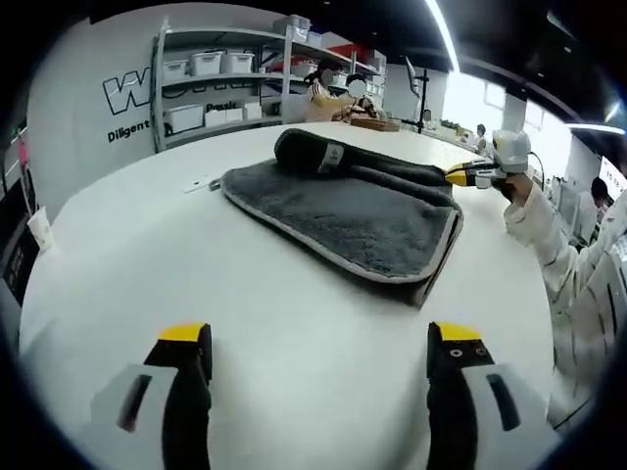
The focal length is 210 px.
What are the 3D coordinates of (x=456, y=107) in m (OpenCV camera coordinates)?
(3.509, -3.243, 3.610)

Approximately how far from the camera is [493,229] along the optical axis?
10.61 inches

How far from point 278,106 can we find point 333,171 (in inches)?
118.29

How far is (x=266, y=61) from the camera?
216.7 centimetres

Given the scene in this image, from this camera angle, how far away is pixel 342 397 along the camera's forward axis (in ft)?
0.314

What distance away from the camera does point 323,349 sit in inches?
4.87

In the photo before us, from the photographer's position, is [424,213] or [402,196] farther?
[402,196]

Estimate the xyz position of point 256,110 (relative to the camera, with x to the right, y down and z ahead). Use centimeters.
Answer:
(-77.6, -158.2, 219.7)

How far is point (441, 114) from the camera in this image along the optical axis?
3.951 m

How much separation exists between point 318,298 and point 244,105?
269.0 cm

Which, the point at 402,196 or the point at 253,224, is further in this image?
the point at 402,196

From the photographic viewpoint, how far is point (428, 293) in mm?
164

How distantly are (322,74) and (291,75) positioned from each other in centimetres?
106.3

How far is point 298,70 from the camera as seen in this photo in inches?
91.42

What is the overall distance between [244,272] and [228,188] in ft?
0.527

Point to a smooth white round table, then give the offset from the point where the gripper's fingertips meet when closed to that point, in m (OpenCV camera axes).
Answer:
(147, 283), offset (-0.163, -0.004, 0.022)

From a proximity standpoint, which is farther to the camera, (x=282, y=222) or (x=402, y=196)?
(x=402, y=196)

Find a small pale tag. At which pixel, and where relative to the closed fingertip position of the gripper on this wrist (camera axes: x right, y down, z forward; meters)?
(334, 158), offset (0.031, -0.179, 0.205)

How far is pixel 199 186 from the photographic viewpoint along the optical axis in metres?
0.326
